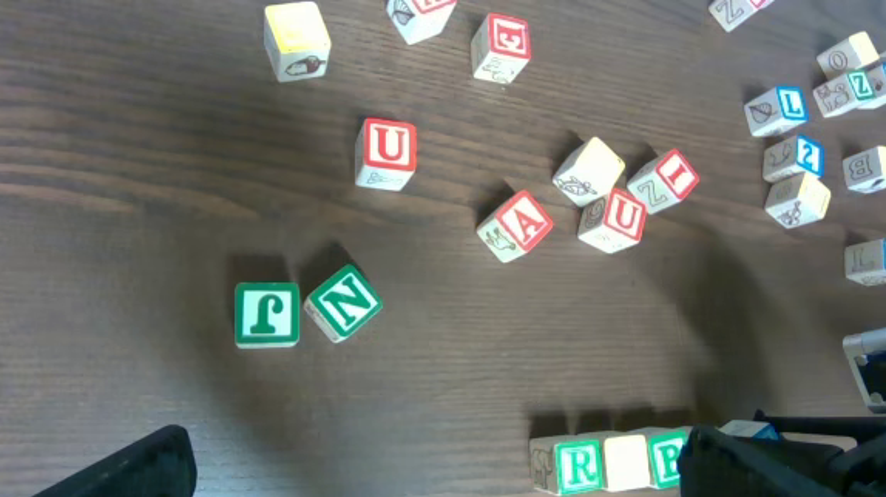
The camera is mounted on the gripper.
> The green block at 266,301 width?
3.0 centimetres
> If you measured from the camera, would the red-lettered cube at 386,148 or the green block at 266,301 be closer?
The green block
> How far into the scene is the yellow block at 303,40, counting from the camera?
28.3 centimetres
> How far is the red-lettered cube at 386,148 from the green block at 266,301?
10.9 centimetres
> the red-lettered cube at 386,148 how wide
3.4 centimetres
